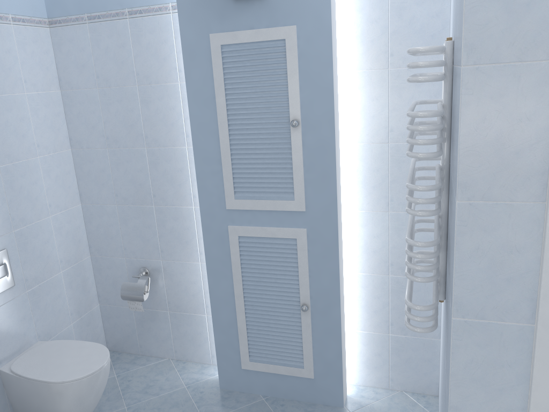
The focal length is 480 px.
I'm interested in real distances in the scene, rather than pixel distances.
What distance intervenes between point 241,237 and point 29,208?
1140mm

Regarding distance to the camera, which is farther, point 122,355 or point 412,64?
point 122,355

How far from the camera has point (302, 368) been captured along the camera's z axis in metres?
2.45

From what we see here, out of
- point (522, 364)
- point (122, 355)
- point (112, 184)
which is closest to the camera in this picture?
point (522, 364)

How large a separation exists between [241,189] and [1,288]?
1279 mm

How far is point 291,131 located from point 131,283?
1.35 metres

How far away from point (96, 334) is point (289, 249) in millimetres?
1533

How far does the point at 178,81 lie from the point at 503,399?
1984mm

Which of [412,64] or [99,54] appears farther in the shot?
[99,54]

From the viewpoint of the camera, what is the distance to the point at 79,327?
2875 mm

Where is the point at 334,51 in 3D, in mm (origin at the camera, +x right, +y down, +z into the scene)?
(257, -658, 2029)

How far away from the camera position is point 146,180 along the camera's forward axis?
8.78 feet

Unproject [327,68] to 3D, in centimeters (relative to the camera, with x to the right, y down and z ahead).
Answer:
(22, -58, 201)

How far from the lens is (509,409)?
133 centimetres

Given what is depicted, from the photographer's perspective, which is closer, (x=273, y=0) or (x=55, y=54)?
(x=273, y=0)

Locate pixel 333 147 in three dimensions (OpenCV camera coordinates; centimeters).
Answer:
(26, -26, 210)

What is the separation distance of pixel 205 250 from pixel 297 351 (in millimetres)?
702

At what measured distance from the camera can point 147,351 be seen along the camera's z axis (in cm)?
303

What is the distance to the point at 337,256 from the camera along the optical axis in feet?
7.32

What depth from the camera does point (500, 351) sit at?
50.9 inches

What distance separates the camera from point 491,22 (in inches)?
42.8

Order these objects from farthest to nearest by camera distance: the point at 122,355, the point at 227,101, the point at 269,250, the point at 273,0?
the point at 122,355 > the point at 269,250 > the point at 227,101 > the point at 273,0

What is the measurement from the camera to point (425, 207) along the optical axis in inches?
88.2
